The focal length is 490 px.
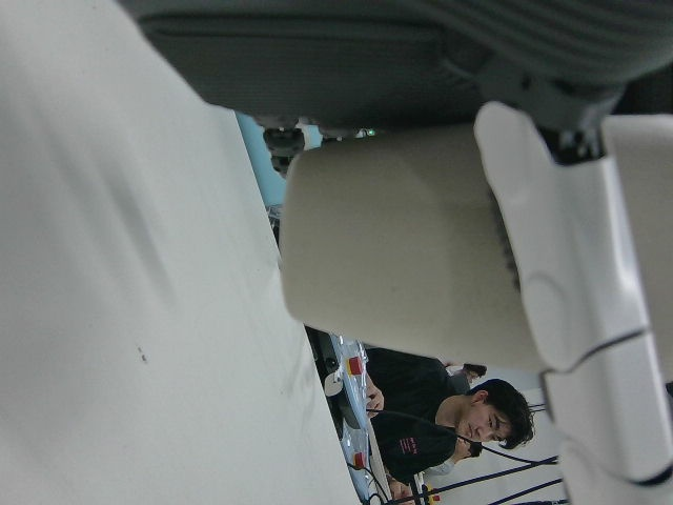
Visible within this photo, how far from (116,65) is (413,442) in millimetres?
1761

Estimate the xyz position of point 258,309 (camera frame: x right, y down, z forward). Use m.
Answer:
(-0.076, 0.057, 0.464)

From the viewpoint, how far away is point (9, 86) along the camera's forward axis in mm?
211

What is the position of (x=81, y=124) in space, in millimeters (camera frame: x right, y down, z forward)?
(-135, -66, 255)

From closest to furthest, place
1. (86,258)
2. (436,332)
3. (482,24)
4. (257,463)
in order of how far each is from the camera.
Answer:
(482,24)
(436,332)
(86,258)
(257,463)

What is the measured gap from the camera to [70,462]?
0.20m

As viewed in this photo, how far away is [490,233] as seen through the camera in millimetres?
100

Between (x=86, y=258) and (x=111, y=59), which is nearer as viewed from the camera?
(x=86, y=258)

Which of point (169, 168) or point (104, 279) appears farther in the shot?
point (169, 168)

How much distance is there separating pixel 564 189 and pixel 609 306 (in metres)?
0.02

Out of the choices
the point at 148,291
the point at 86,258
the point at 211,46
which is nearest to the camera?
the point at 211,46

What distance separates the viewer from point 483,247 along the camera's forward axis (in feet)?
0.33

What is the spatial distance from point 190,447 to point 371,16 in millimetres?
288

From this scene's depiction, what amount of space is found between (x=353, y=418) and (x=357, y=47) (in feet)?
2.50

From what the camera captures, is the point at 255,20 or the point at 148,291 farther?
the point at 148,291

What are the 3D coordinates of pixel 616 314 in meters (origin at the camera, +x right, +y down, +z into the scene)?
(0.041, 0.009, 0.072)

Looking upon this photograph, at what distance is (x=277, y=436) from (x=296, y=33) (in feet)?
1.39

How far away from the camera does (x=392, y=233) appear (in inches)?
4.21

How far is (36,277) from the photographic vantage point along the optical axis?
0.671 feet

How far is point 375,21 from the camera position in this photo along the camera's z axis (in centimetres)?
7.5

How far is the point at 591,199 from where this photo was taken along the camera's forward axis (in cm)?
7.1

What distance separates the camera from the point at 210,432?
1.067 ft

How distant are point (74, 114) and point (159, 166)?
8.2 cm
